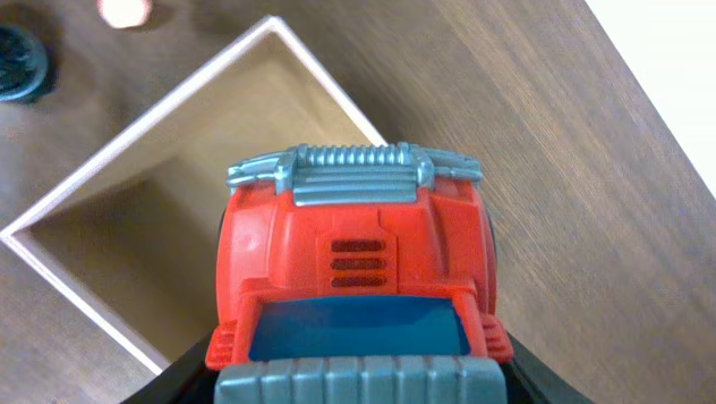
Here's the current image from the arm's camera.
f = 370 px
Which of the two, the spot at pixel (391, 157) or the spot at pixel (100, 337), is further from the camera? Reply in plain English. Answer: Seen from the camera, of the spot at pixel (391, 157) and the spot at pixel (100, 337) the further one is the spot at pixel (100, 337).
Which of the two, the spot at pixel (244, 240) or the spot at pixel (231, 144), is further from the camera? Reply in plain English. Answer: Seen from the camera, of the spot at pixel (244, 240) and the spot at pixel (231, 144) the further one is the spot at pixel (231, 144).
Which of the two, the spot at pixel (348, 344) or the spot at pixel (126, 353), is further from the camera? Reply in plain English. Answer: Seen from the camera, of the spot at pixel (348, 344) and the spot at pixel (126, 353) the further one is the spot at pixel (126, 353).
how far is the spot at pixel (231, 144) from the spot at pixel (244, 240) in real life
Reply in plain English. Answer: From the spot at pixel (244, 240) to the spot at pixel (231, 144) it is 9.8 in.
Depth of the spot at pixel (220, 331) from the viewer? Reply in plain English. Answer: The spot at pixel (220, 331) lies at roughly 2.8 in from the camera.
The spot at pixel (100, 337) from the spot at pixel (220, 331), distance? Reply in plain English. Answer: The spot at pixel (100, 337) and the spot at pixel (220, 331) are 11.3 in apart.
